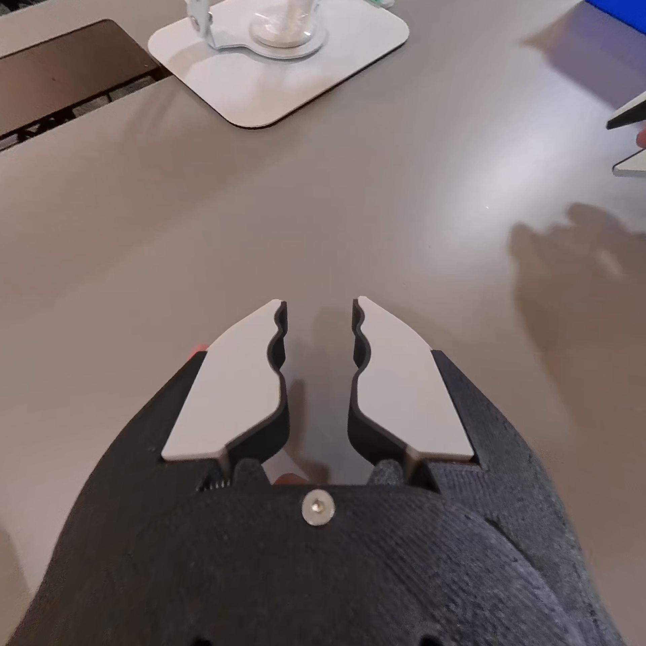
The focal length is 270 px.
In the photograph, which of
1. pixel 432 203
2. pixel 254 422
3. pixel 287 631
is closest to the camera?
pixel 287 631

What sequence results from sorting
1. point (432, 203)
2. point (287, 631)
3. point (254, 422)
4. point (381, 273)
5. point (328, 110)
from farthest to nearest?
point (328, 110) > point (432, 203) > point (381, 273) > point (254, 422) > point (287, 631)

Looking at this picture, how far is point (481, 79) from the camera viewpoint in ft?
0.867

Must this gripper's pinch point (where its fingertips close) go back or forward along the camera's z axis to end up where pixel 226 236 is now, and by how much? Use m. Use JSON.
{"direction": "forward", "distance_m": 0.053}

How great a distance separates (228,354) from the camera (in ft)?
0.301

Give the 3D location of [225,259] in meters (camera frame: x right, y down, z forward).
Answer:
(-0.069, -0.045, 0.191)

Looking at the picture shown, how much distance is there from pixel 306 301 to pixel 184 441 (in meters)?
0.128

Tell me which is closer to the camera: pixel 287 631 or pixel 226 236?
pixel 287 631

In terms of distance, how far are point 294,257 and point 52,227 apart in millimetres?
175

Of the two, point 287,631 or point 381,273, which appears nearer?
point 287,631

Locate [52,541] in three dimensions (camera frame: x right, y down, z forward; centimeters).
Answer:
(-13.5, 10.9, 13.5)

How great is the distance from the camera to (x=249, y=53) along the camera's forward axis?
0.851 ft

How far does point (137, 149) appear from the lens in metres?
0.221

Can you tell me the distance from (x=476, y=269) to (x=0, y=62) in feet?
1.497

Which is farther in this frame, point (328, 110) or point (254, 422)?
point (328, 110)

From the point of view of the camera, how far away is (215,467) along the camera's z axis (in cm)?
6.2

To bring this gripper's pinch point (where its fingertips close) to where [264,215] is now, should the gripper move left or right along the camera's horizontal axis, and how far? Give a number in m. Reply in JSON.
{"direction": "left", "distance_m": 0.042}

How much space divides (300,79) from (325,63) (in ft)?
0.111

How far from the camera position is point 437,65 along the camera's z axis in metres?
0.270

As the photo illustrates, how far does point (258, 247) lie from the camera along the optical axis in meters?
0.196

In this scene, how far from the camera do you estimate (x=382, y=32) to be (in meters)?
0.278

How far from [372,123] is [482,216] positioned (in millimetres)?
127

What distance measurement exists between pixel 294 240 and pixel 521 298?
165 mm

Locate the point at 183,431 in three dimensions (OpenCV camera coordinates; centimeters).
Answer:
(-3.5, 2.7, 6.7)

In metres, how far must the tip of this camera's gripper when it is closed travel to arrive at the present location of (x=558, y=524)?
0.114

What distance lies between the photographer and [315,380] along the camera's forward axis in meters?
0.166

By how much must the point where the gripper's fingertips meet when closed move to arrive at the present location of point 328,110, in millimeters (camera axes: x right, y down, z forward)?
(7, -181, 99)
